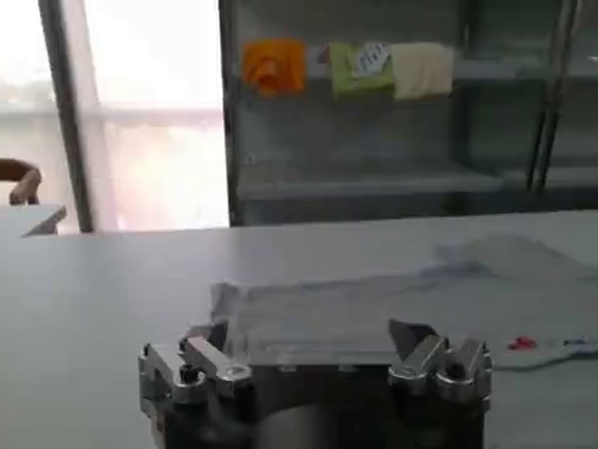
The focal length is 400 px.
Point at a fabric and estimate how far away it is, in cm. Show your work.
Location: (424, 60)
Opposite edges: (422, 43), (422, 96)
Size in the image = 96 - 43 = 53 px
Actual size ≈ 15.7 cm
Depth = focal length × actual size / size in the image = 400 × 15.7 / 53 = 118.5 cm
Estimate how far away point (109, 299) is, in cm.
50.0
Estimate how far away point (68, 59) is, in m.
1.659
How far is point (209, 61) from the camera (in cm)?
167.8
